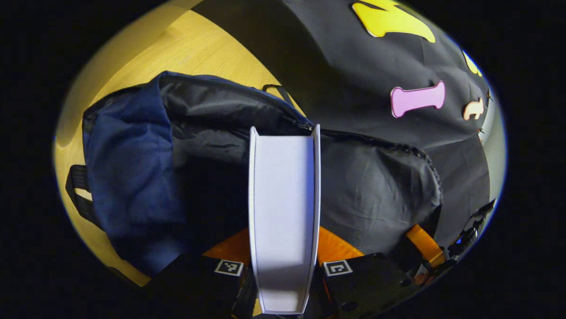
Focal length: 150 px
Q: depth of pixel (181,91)
Tell me briefly.
A: The scene depth at pixel (181,91) is 4.2 inches.
Q: In this photo, does pixel (233,94) lie less than 10 inches from the point the shot was taken from? (yes/no)
A: Yes.
Q: Depth of pixel (249,68) from the viewer? Tell me briefly.
A: From the lens, pixel (249,68) is about 12.1 inches away.
Q: which one is more distant pixel (267,263) or pixel (249,94)
Answer in a sentence.
A: As for pixel (267,263) and pixel (249,94), the farther away is pixel (249,94).
Q: Tell me the distance from the viewpoint to pixel (293,255). Tell me briefly.
A: The distance from the camera to pixel (293,255) is 3.1 inches.
Q: Taking depth into account, what's the distance between pixel (267,263) and pixel (233,94)? Tell me briefly.
A: The Euclidean distance from pixel (267,263) to pixel (233,94) measures 6.9 inches.
Q: how far away is pixel (255,198) from the camera in this shot
Tell me briefly.
A: The camera is separated from pixel (255,198) by 3.3 inches.
Q: Distance of pixel (255,198) relative to pixel (293,255)? Tell me briefly.
A: Going straight from pixel (293,255) to pixel (255,198) covers 2.0 inches.
